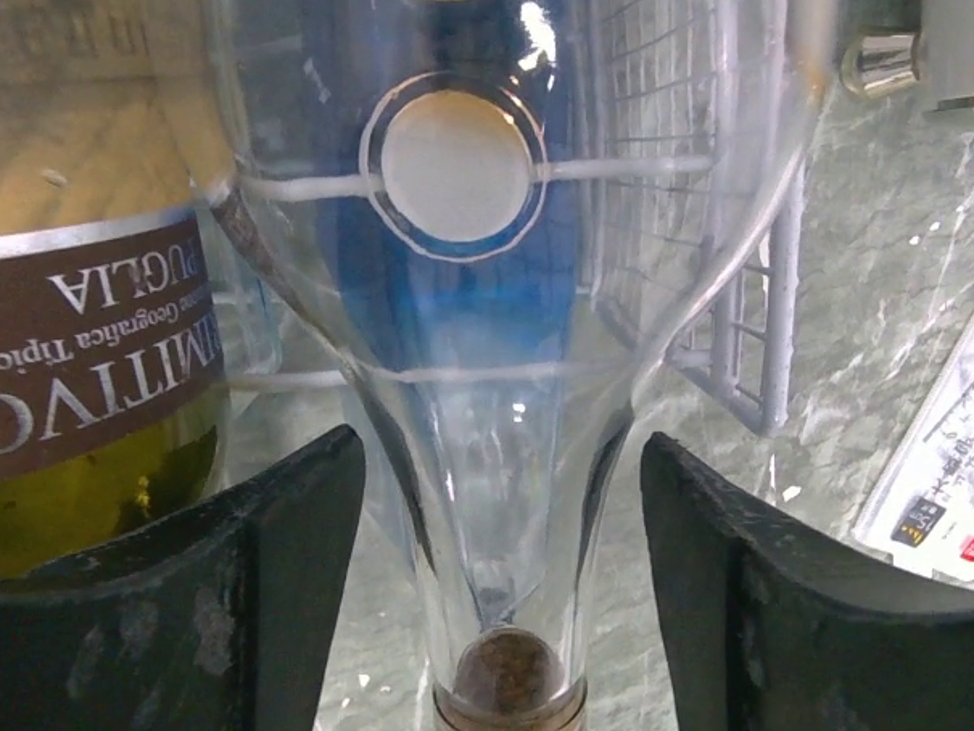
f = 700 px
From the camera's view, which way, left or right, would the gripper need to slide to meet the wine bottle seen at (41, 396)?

left

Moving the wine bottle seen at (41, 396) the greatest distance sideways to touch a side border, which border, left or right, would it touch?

right

